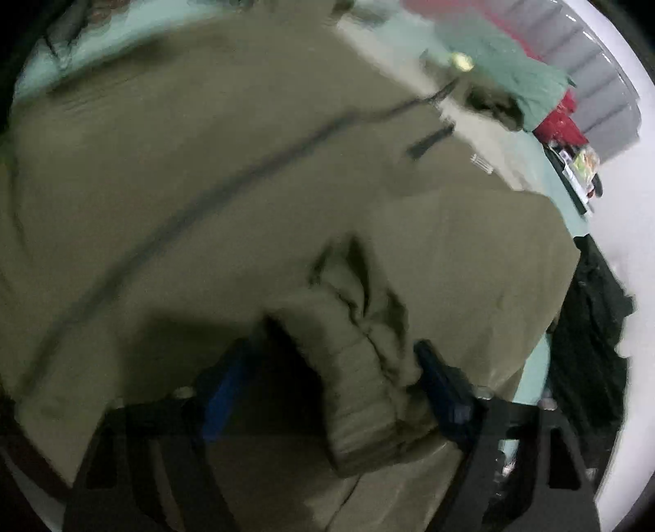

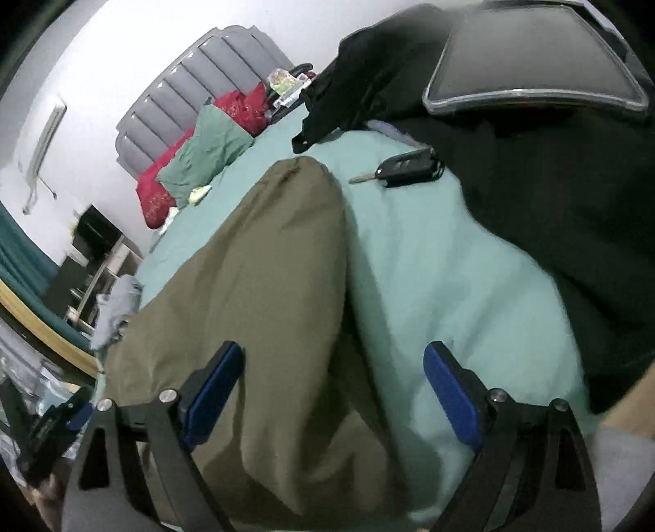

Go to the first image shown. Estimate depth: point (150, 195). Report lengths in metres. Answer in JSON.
{"result_m": 0.108}
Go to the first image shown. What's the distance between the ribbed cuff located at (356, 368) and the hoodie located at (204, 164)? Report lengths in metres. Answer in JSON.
{"result_m": 0.135}
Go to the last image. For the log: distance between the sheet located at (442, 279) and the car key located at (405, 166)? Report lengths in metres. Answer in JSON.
{"result_m": 0.106}
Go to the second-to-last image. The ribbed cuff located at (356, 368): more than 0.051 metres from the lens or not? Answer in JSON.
{"result": true}
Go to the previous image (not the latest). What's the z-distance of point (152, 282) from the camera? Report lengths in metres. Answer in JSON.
{"result_m": 0.099}
